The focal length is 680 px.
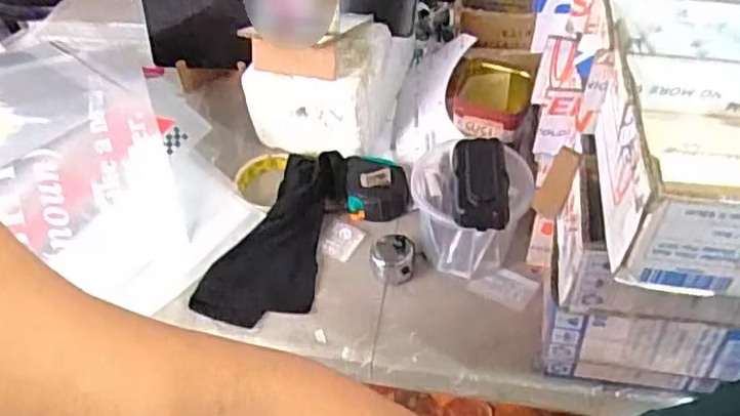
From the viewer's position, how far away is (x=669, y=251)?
374mm

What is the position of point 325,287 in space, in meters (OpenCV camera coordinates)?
(-0.047, 0.083, 0.717)

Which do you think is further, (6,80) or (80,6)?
(80,6)

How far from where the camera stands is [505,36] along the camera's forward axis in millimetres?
943

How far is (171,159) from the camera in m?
0.78

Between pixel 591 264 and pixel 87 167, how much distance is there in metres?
0.52

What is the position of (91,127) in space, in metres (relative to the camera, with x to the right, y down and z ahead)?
(-0.294, -0.085, 0.722)

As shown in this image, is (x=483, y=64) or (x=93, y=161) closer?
(x=93, y=161)

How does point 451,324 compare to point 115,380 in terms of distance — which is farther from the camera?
point 451,324

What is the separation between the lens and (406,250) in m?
0.70

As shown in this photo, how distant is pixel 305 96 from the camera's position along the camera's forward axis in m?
0.80

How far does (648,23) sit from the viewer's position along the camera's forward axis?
46.5cm

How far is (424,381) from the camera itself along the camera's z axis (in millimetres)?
660

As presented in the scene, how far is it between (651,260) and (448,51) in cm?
58.1

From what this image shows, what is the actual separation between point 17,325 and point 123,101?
55.6 centimetres

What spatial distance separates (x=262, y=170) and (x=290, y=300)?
19.3cm

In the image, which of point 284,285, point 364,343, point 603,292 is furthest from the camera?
point 284,285

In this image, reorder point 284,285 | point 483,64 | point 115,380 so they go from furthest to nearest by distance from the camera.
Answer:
point 483,64, point 284,285, point 115,380

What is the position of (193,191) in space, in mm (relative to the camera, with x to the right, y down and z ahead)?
(-201, -19, 776)

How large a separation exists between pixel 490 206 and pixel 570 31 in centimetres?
16.4

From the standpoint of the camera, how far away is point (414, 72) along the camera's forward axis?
3.098ft

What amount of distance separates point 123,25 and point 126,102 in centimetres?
38.0

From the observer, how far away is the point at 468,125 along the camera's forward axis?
0.78 metres
